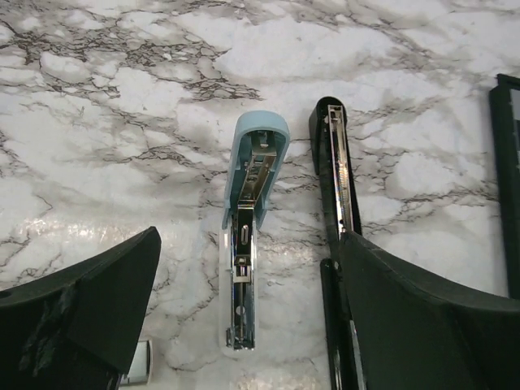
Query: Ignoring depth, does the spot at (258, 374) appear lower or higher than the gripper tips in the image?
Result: lower
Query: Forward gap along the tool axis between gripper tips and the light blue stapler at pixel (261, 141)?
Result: 0.046 m
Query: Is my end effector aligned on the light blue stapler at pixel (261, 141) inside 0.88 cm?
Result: no
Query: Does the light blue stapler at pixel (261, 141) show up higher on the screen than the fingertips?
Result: yes
